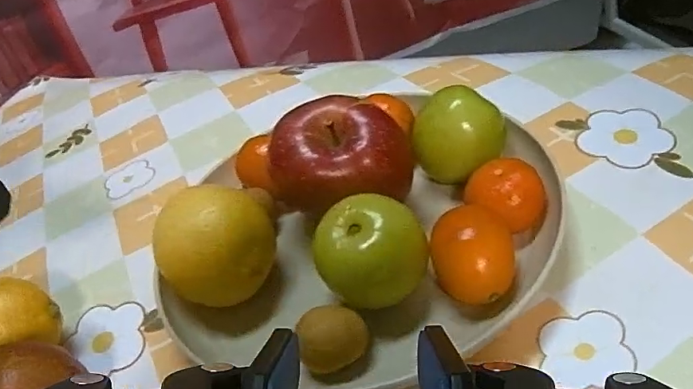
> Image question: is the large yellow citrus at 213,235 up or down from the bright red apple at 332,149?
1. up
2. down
2
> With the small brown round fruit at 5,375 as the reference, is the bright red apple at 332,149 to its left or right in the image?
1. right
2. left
1
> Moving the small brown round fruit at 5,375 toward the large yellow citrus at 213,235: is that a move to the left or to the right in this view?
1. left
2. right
2
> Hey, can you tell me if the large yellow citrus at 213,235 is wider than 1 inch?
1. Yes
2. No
1
